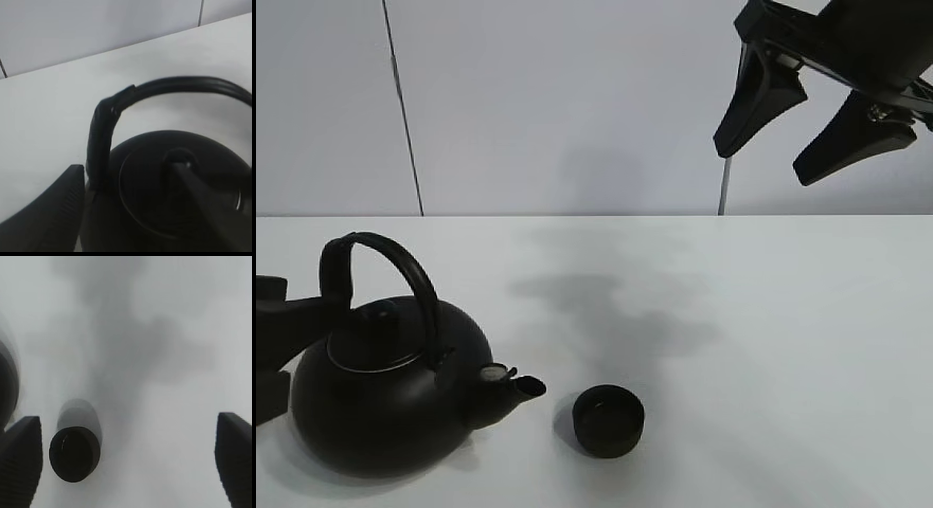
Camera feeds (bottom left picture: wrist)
how far ahead of the gripper tips is the teacup at pixel (74, 452) along its axis
(in m) Format: JSON

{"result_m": 0.189}

Which side would I find the teacup at pixel (74, 452) on relative to my fingers, left or right? Format: JSON

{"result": "left"}

